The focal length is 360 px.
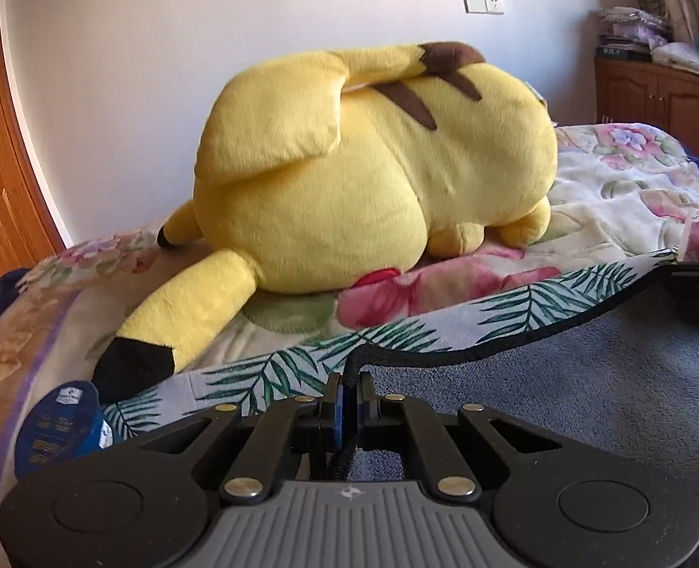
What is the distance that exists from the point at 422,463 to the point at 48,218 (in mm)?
1646

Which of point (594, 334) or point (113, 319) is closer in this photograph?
point (594, 334)

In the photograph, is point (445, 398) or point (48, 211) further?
point (48, 211)

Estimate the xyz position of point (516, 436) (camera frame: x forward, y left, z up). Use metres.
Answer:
(0.077, -0.042, -0.037)

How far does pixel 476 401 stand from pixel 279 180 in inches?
8.03

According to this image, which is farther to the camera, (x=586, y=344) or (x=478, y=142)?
(x=478, y=142)

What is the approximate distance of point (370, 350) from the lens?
22.5cm

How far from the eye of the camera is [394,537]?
0.046 meters

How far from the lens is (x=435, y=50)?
28.5 centimetres

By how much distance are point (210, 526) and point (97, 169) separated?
152.7cm

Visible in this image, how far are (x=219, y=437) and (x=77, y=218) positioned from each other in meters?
1.621

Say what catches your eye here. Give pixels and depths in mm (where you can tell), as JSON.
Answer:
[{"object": "wooden cabinet", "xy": [664, 103]}, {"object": "large yellow plush toy", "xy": [373, 166], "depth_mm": 286}, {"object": "blue package", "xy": [59, 427], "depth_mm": 124}, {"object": "floral bedspread", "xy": [615, 190], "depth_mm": 421}, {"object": "towel", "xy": [591, 374], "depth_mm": 167}]

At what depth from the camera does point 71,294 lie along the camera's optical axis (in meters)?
0.379

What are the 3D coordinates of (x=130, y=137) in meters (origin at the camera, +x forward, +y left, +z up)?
(1.088, 0.814, 0.554)

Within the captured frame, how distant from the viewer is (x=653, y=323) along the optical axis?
183 mm

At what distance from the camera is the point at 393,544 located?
44 mm

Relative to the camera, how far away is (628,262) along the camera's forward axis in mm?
251

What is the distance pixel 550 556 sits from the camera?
0.036 meters
